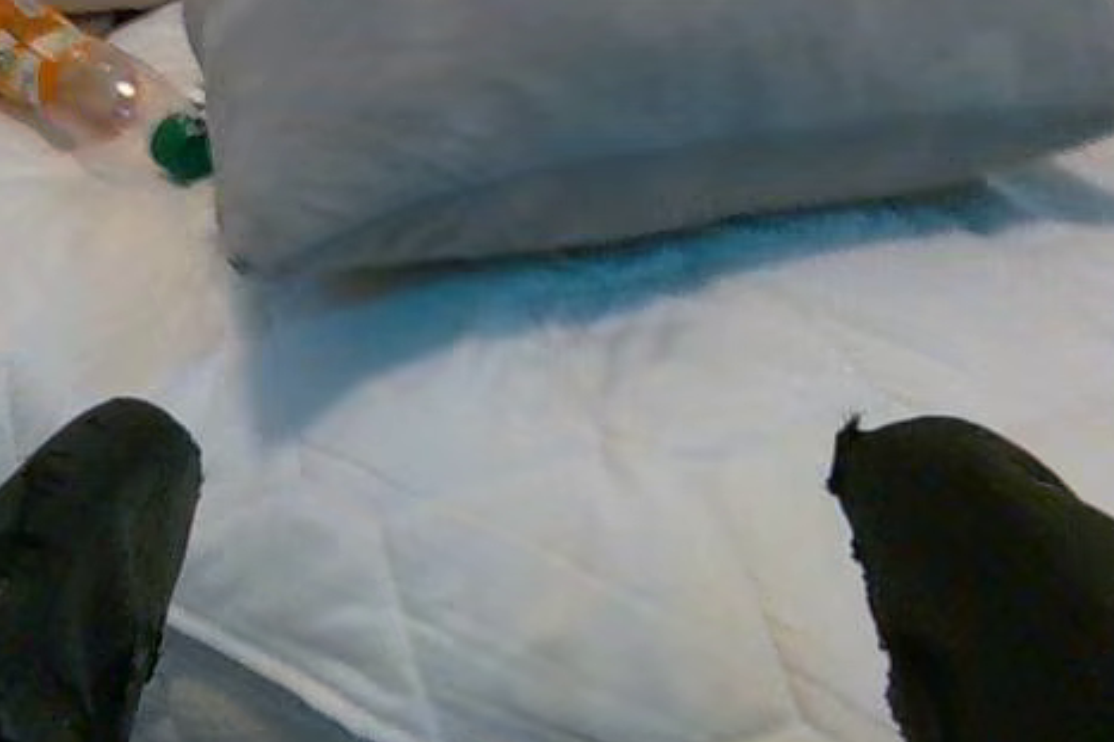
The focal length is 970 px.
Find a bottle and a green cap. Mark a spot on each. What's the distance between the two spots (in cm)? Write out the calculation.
Bottle: at (101, 99), depth ≈ 50.4 cm
Green cap: at (180, 141), depth ≈ 46.3 cm
Difference across the image ≈ 6.2 cm
Depth difference = 50.4 − 46.3 = 4.1 cm
Distance = √(difference across the image² + depth difference²) = √(6.2² + 4.1²) = 7.4 cm
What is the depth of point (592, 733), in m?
0.301
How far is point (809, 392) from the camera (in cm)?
35.5
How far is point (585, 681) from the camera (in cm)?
30.3
